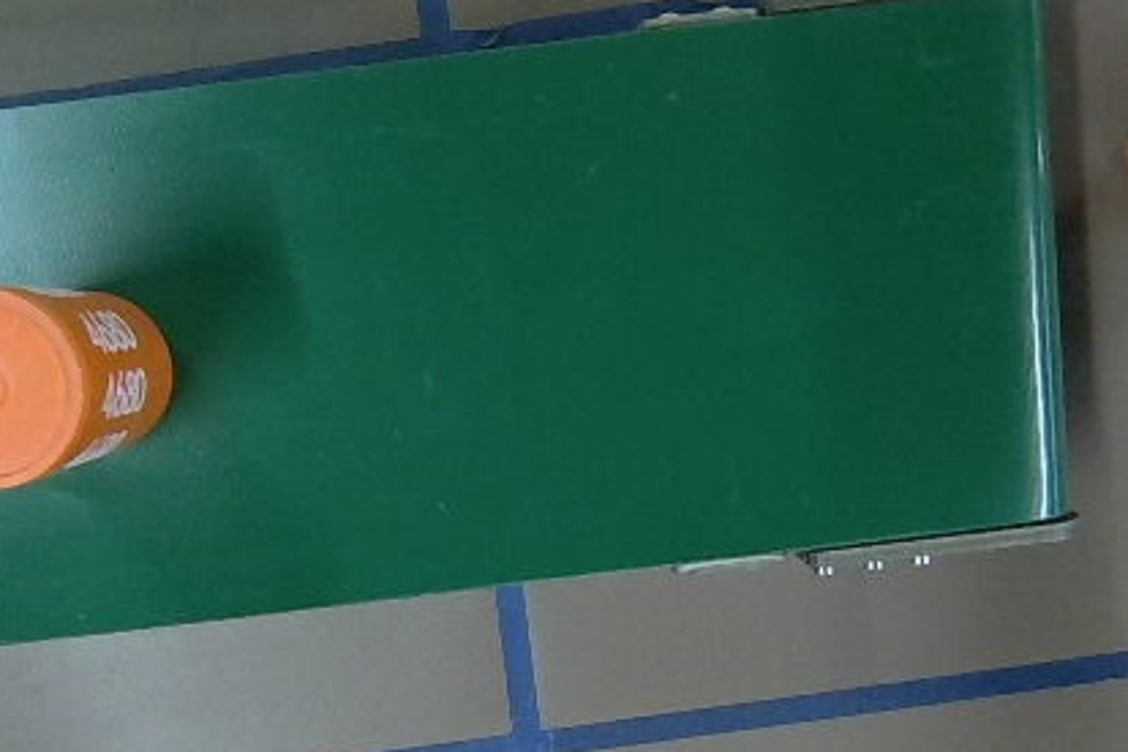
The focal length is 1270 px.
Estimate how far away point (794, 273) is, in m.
0.358
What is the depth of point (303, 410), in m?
0.362
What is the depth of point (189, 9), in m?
0.409
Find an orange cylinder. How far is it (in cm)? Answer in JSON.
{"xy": [14, 385], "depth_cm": 29.2}
